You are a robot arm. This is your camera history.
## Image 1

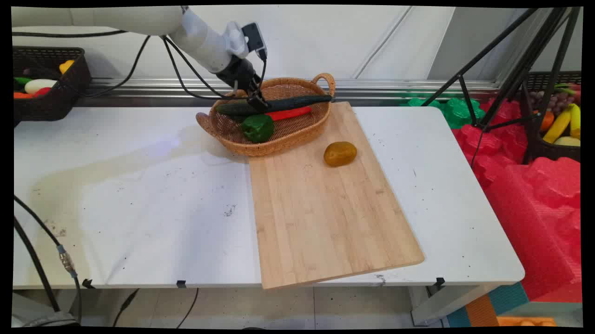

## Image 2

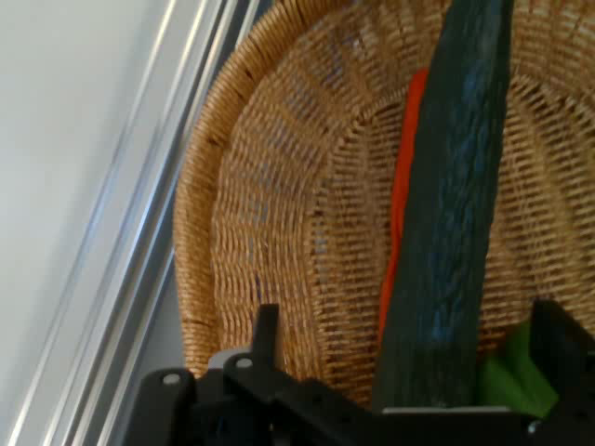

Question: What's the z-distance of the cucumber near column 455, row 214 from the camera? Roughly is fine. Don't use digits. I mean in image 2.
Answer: Twenty-three centimetres.

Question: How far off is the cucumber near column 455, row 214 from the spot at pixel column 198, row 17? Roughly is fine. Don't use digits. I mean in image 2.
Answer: Thirty-one centimetres.

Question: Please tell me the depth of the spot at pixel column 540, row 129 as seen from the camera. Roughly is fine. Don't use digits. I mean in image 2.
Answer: Thirty centimetres.

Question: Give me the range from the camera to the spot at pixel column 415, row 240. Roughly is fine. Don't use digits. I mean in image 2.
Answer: Twenty-three centimetres.

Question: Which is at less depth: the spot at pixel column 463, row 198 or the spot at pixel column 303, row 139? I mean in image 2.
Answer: The spot at pixel column 463, row 198.

